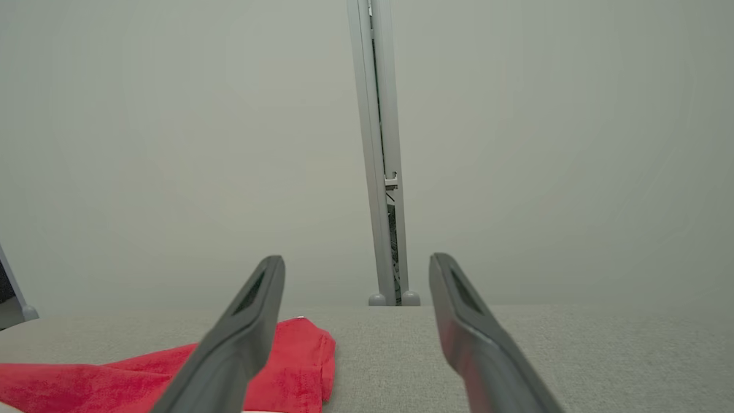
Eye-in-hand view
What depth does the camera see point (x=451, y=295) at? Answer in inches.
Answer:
3.4 in.
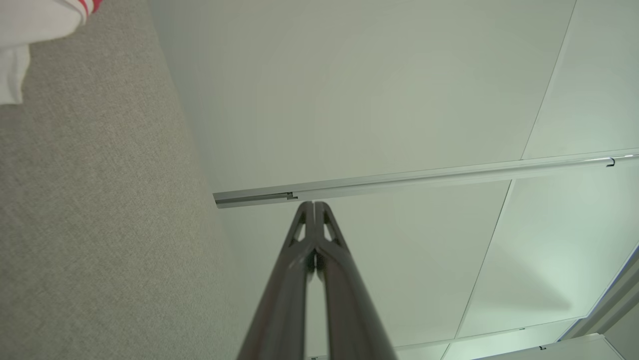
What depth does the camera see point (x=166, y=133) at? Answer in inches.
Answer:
11.7 in.
